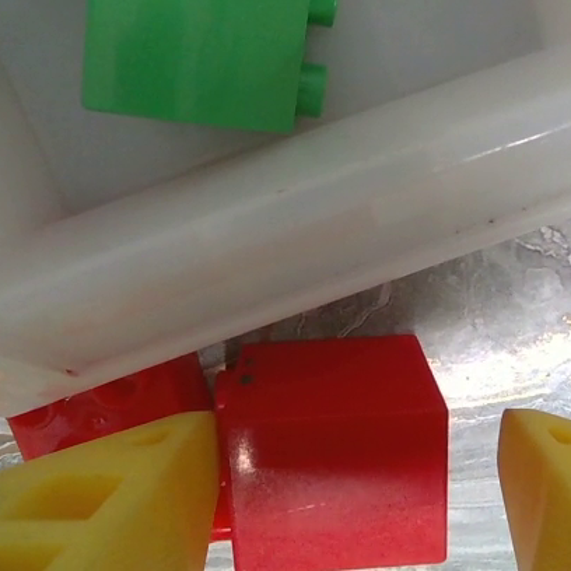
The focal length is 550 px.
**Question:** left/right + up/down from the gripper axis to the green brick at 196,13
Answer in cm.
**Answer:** The alignment correction needed for the green brick at 196,13 in the gripper frame is 2.3 cm left and 6.7 cm up.

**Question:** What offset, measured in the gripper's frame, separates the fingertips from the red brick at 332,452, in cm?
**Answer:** Shift 0.4 cm left, 0.1 cm down and 0.1 cm back.

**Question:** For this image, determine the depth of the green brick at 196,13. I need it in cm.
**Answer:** Depth: 7.6 cm.

